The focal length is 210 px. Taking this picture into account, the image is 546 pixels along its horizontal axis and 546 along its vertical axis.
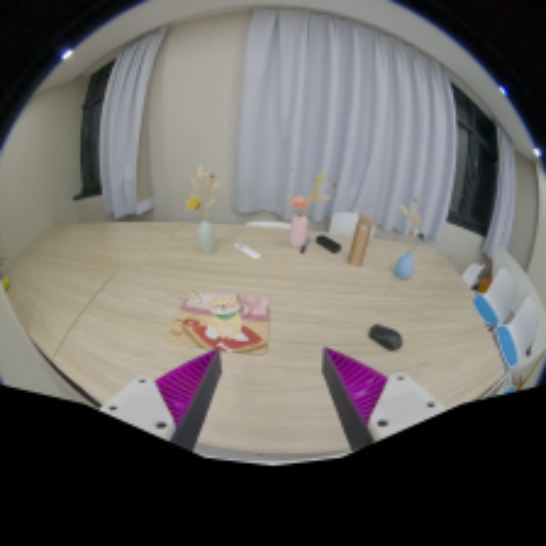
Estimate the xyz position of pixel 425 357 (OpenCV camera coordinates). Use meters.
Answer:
(0.447, 0.250, 0.467)

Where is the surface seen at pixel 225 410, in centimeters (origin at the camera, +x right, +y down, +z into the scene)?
(-9.5, 27.5, 35.0)

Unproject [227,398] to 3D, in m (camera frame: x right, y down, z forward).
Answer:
(-0.093, 0.259, 0.374)

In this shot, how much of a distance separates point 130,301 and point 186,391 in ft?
2.018

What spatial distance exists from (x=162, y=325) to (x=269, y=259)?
47.0 cm

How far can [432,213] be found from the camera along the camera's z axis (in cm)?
132.2

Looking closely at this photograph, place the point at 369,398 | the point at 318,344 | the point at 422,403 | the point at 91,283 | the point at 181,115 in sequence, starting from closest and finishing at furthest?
the point at 422,403 < the point at 369,398 < the point at 318,344 < the point at 91,283 < the point at 181,115

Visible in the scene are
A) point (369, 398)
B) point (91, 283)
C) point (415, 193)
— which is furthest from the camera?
point (415, 193)

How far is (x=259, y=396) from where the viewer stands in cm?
38.7

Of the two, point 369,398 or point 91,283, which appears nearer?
point 369,398

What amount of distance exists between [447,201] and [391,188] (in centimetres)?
59.7

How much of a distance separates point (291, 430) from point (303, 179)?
136.1cm

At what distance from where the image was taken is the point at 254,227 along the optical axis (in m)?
1.074

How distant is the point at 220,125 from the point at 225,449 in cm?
156.7

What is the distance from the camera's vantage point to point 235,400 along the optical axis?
1.220 ft

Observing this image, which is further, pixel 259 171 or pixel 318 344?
pixel 259 171

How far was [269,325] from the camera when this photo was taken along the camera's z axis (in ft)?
1.826

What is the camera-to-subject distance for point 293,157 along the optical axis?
1.126 meters

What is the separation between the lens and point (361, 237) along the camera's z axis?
0.772m

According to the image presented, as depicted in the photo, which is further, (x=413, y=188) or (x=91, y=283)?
(x=413, y=188)

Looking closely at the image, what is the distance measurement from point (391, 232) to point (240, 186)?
1.203 meters

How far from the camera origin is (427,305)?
2.159ft

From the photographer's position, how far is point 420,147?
1036mm
